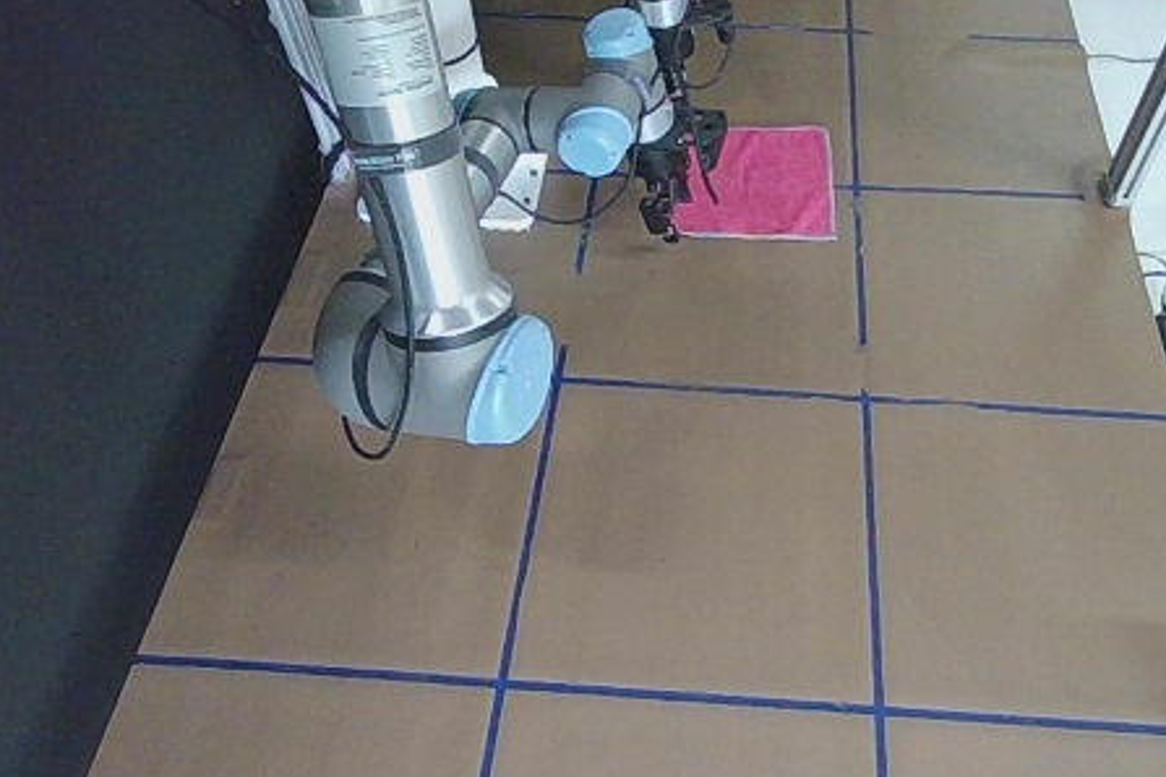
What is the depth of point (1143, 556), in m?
1.11
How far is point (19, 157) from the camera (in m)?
0.91
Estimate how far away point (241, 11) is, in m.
1.29
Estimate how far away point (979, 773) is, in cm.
96.7
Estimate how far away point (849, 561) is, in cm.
110.0
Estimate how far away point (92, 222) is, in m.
1.03
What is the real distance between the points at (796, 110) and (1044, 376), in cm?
61.4
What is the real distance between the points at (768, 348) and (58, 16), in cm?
85.7
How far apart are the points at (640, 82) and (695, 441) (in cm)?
43.3
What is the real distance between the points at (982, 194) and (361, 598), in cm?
105.1
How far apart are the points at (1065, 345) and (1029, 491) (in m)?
0.24
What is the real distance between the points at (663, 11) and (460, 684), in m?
0.96
